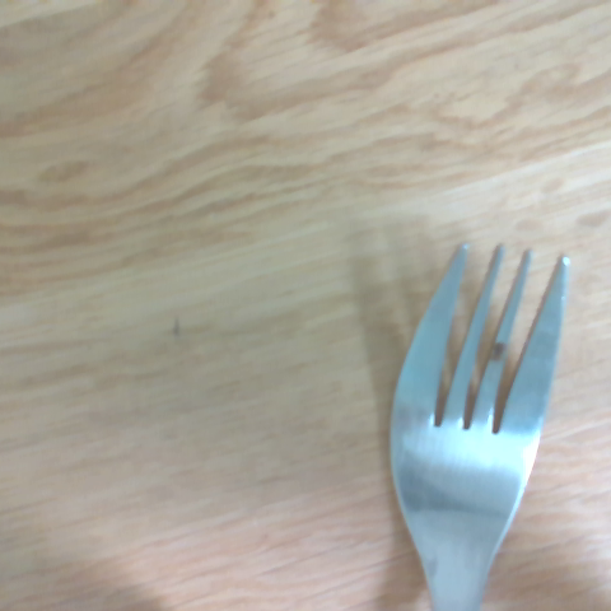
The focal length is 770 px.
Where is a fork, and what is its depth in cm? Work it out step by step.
Position in the image: (460, 471)
Opposite edges: (393, 409), (537, 442)
Size in pixels = sqrt((537 - 393)^2 + (442 - 409)^2) = 148 px
Physical size: about 2.8 cm
Depth = focal length * physical size / size in pixels = 770 * 2.8 / 148 = 14.6 cm
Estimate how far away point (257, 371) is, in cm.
14.6
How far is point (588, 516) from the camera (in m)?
0.148
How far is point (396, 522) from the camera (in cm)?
14.6
